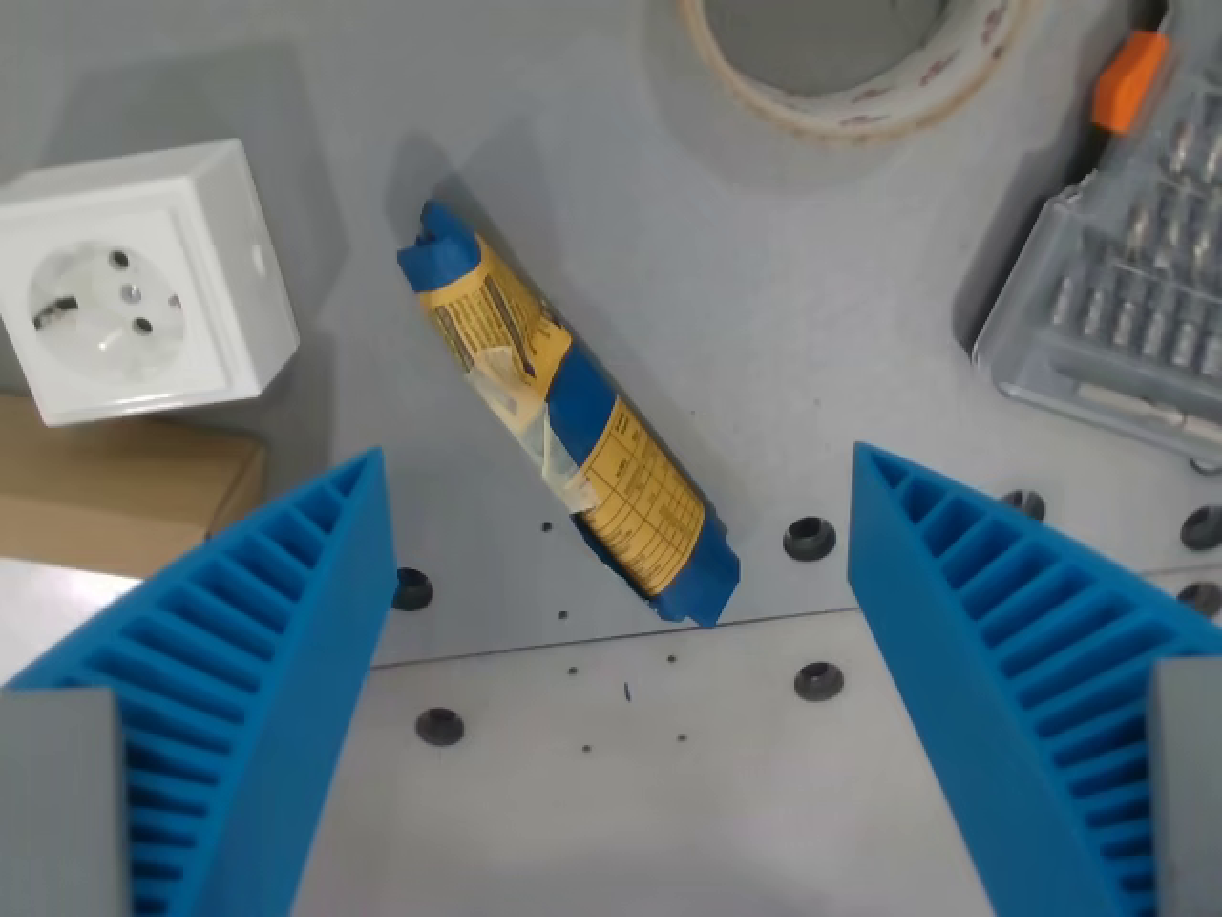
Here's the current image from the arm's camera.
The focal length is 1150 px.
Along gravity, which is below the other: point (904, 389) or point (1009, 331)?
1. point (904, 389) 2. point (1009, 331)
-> 1. point (904, 389)
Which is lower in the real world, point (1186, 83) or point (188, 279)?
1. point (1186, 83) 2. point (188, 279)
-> 1. point (1186, 83)
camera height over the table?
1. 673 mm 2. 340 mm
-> 2. 340 mm
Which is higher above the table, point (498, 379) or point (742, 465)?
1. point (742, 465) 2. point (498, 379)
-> 2. point (498, 379)
